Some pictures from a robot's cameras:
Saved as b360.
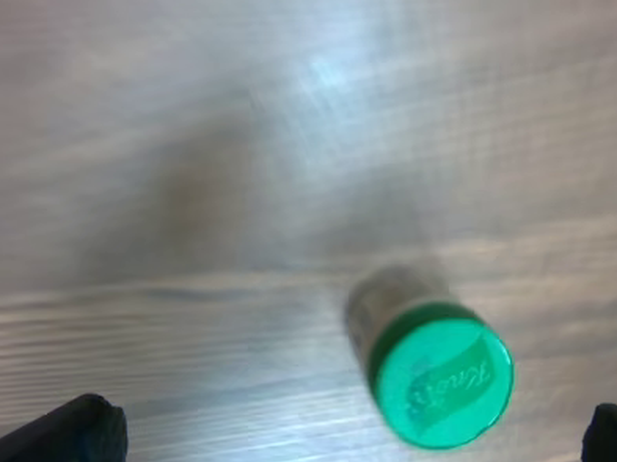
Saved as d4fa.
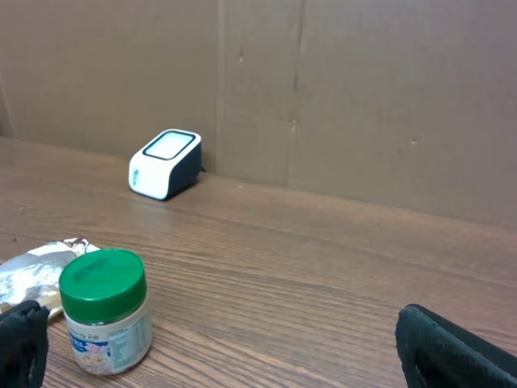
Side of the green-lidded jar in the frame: left.
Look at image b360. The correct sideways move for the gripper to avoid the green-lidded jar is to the left.
